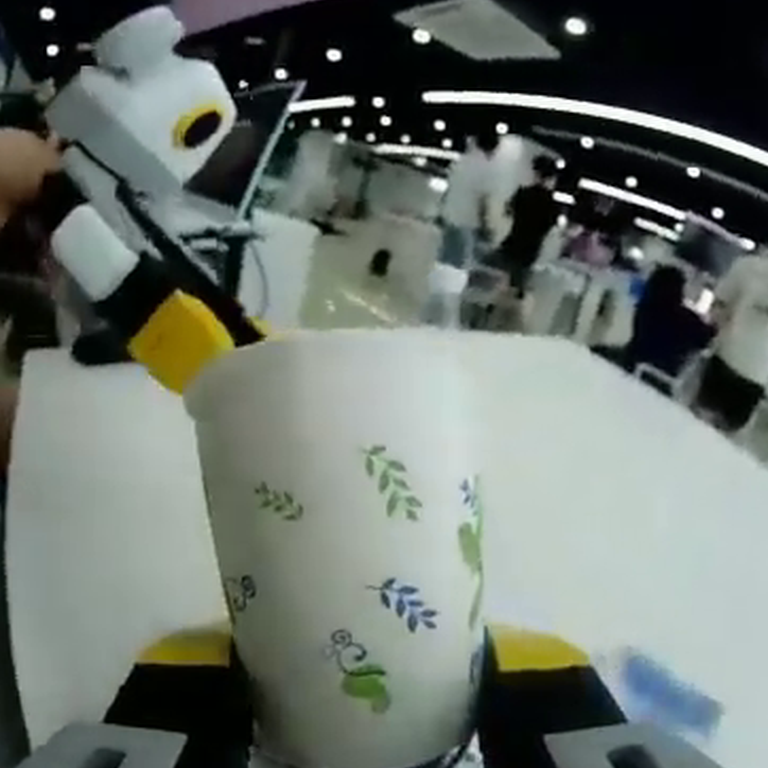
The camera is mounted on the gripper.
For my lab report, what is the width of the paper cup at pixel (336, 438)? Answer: 5 cm
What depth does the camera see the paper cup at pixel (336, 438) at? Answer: 7 cm
